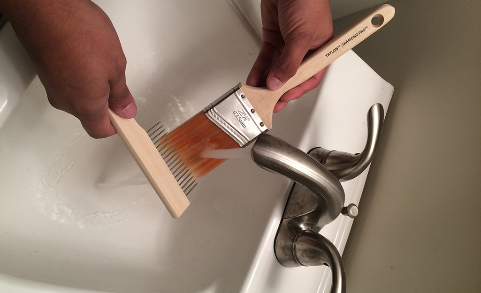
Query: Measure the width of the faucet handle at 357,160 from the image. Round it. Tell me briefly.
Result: I'd say 6 centimetres.
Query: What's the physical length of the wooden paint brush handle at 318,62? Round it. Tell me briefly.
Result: Roughly 21 centimetres at its longest.
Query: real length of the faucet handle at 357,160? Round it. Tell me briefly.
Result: 9 centimetres or so.
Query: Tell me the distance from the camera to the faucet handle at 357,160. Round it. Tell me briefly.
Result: The faucet handle at 357,160 sits about 39 centimetres away.
